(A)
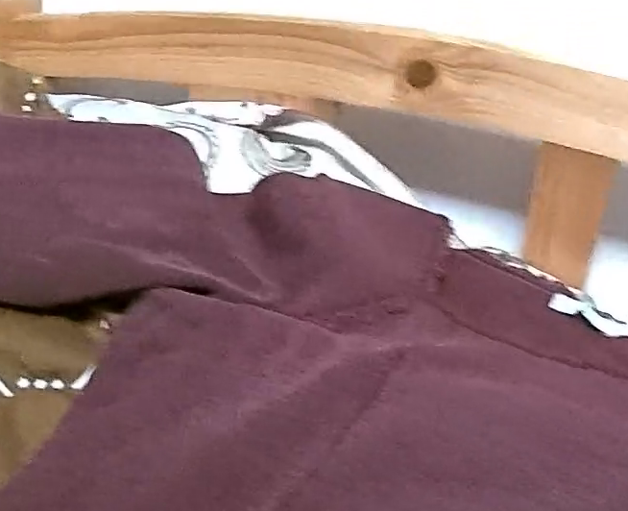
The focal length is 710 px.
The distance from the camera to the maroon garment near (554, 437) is 25.4 centimetres.
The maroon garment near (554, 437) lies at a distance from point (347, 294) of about 14.9 centimetres.
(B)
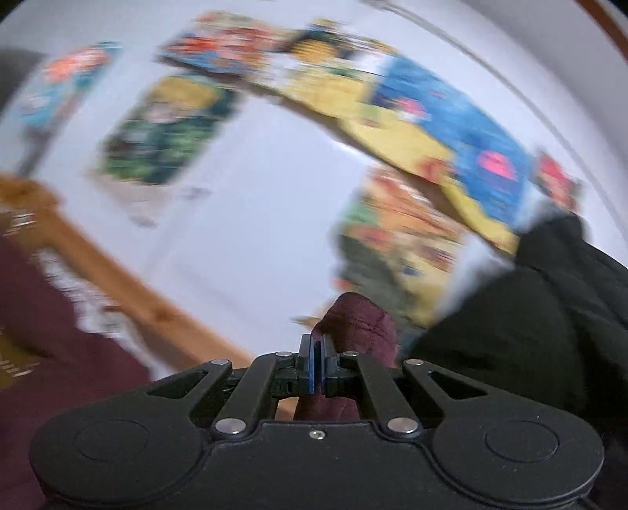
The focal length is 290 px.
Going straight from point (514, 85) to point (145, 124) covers 107.6 centimetres.
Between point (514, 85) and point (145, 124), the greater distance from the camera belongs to point (514, 85).
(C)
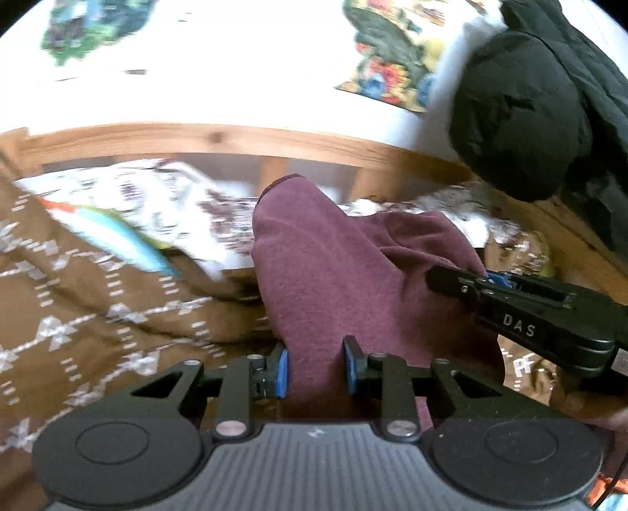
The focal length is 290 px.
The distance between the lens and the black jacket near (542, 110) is 27.0 centimetres.
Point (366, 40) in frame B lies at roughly 58.4 centimetres from the camera.
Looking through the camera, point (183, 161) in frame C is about 41.2 centimetres away.
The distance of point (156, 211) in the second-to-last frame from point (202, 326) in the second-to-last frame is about 23.7 centimetres.
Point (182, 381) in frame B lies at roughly 7.5 centimetres from the camera.
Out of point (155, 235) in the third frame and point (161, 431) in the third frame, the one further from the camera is point (155, 235) in the third frame.
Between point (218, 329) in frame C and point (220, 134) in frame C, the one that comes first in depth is point (218, 329) in frame C.
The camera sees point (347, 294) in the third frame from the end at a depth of 37.5 centimetres.
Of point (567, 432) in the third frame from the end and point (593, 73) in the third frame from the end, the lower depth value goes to point (567, 432) in the third frame from the end.
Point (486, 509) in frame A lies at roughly 23.8 centimetres from the camera.
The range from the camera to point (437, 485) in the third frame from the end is 24.9 centimetres.
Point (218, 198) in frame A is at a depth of 40.7 centimetres.
